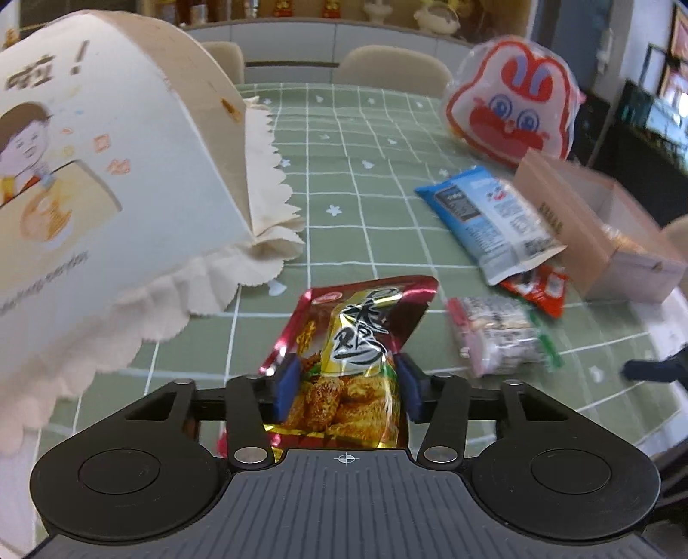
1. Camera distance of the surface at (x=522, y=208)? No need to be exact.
Approx. 27 cm.
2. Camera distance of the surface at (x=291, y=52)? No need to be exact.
Approx. 103 cm.
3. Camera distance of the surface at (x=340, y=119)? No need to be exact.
Approx. 49 cm.
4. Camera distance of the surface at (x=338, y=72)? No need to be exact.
Approx. 86 cm.
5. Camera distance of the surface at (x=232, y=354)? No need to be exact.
Approx. 18 cm.
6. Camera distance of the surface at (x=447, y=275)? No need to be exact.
Approx. 25 cm.
